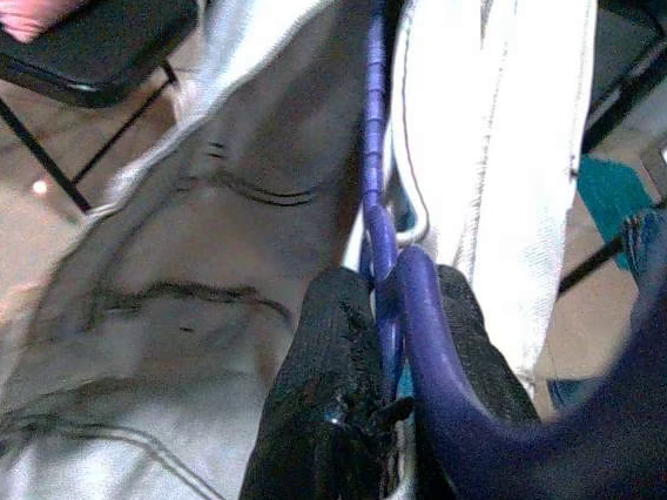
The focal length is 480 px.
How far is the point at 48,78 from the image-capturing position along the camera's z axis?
30.09 inches

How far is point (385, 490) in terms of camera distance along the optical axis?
63 mm

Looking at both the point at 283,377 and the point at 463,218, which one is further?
the point at 463,218

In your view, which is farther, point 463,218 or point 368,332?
point 463,218

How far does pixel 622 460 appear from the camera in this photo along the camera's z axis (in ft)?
0.202

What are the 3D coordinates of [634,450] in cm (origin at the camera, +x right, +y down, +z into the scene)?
(4.0, 2.7, 6.1)

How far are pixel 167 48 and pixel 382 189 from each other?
0.898 metres

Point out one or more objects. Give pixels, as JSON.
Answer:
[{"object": "purple hanger", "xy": [378, 275]}]

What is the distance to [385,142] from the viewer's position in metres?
0.103

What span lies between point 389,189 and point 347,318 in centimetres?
3.7

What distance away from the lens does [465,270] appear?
0.329 ft

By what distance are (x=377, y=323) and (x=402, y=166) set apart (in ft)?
0.119

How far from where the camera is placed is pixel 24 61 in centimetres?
75.7

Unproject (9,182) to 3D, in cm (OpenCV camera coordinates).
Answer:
(-67.0, -14.0, 100.4)

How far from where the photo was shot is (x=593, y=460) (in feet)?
0.204

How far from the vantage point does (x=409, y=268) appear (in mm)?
74

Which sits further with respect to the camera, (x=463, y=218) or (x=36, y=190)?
(x=36, y=190)

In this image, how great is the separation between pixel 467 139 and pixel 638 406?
0.221ft
